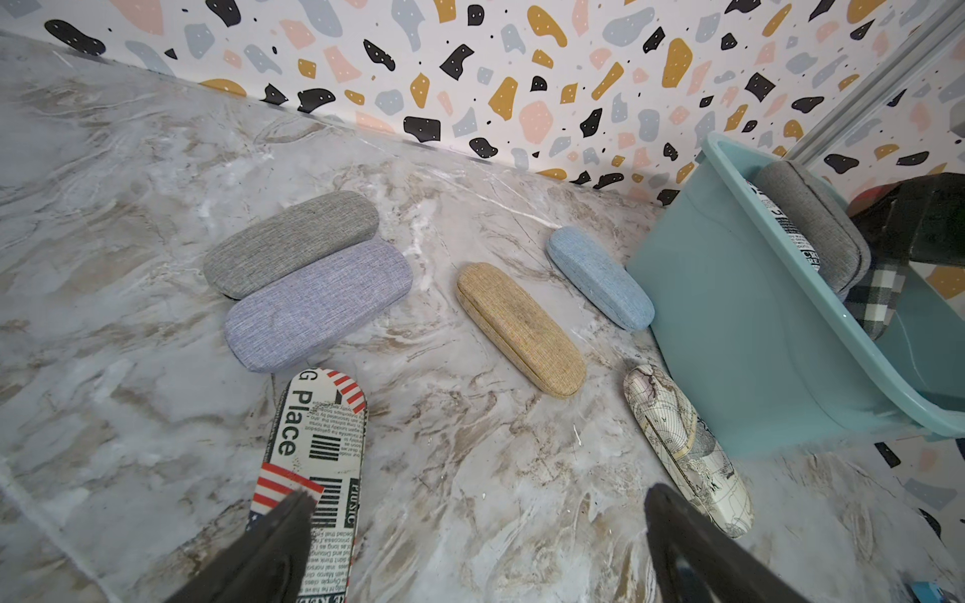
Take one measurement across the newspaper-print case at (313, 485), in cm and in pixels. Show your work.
Actual span ~ 6.0 cm
Opposite edges: (258, 478), (359, 492)
Span in the image = sqrt((359 - 258)**2 + (492 - 478)**2) = 102 px
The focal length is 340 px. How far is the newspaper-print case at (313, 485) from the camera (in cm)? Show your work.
Distance = focal length * actual span / span in the image = 340 * 6.0 / 102 = 20.0 cm
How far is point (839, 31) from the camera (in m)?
0.478
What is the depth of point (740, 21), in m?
0.456
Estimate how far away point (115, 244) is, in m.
0.279
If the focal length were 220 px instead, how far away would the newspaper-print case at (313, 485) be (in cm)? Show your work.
Distance = focal length * actual span / span in the image = 220 * 6.0 / 102 = 12.9 cm
